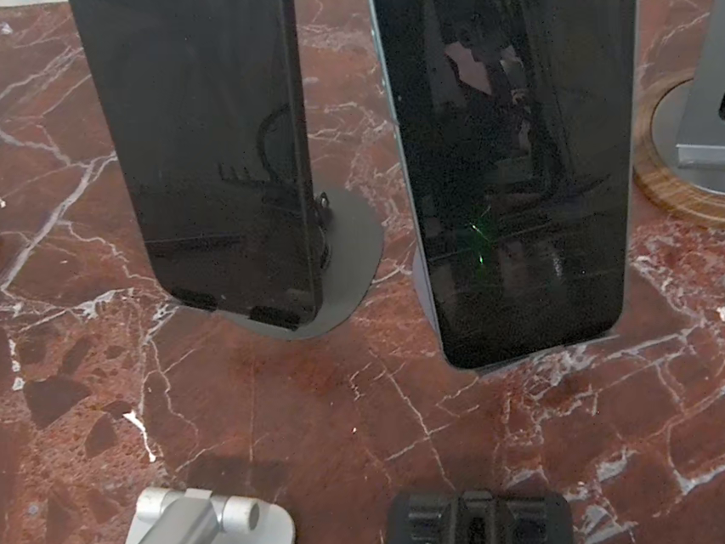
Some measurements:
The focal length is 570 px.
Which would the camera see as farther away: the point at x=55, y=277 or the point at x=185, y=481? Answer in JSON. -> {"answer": "point at x=55, y=277"}
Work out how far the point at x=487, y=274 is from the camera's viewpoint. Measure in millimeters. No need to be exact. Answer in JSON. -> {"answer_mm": 192}
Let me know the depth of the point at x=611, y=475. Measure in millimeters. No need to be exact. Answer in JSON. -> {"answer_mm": 210}
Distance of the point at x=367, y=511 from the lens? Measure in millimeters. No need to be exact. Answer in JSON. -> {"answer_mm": 225}
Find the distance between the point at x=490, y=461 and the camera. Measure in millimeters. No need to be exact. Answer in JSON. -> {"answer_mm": 223}
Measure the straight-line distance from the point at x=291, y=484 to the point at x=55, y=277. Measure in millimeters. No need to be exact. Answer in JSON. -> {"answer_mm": 168}
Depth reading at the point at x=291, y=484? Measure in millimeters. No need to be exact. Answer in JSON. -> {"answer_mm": 237}
